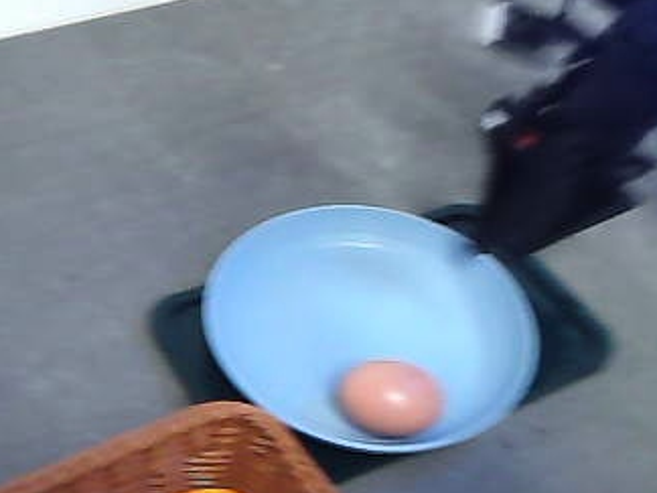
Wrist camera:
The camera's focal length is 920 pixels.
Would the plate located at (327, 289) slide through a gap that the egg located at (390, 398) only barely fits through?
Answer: No
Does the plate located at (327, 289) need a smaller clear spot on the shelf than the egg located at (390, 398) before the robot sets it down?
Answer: No
